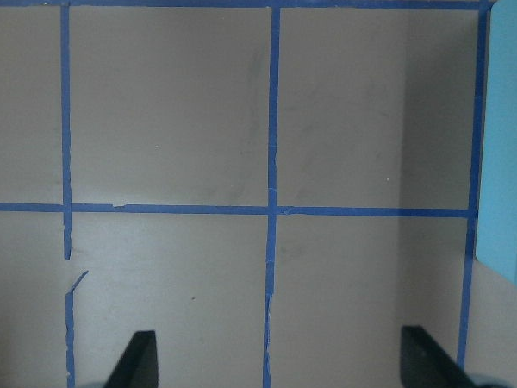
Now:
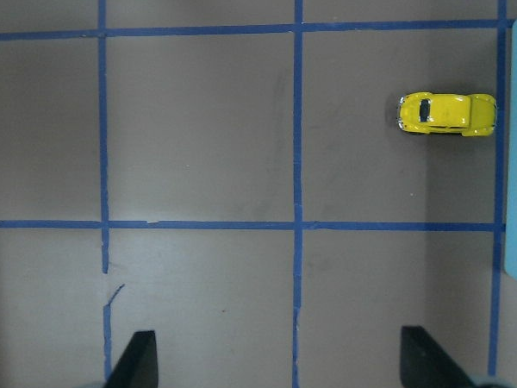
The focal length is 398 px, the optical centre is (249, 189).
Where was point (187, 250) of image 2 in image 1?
[155, 235]
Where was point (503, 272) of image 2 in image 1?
[475, 260]
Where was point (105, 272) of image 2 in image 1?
[67, 258]
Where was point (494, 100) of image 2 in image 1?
[472, 84]
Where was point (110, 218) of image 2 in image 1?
[73, 201]
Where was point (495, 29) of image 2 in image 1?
[477, 11]
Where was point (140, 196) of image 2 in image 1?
[106, 177]
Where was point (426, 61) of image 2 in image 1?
[406, 43]
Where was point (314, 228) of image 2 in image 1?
[288, 213]
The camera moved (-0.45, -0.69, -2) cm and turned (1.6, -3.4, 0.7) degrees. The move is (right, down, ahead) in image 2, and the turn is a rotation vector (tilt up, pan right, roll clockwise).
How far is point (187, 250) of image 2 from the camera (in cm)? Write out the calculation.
Same point in image 1: (155, 235)
Lens distortion: small
With the camera's turn undone = (155, 235) rotated by (-1.6, 3.4, -0.7) degrees = (180, 247)
Disparity in x = 180 - 187 = -7 px, too small to triangulate
Depth ≈ 51.1 cm
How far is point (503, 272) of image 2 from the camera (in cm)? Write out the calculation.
Same point in image 1: (475, 260)
Lens distortion: small
With the camera's turn undone = (475, 260) rotated by (-1.6, 3.4, -0.7) degrees = (510, 271)
Disparity in x = 510 - 503 = 7 px, too small to triangulate
Depth ≈ 48.5 cm
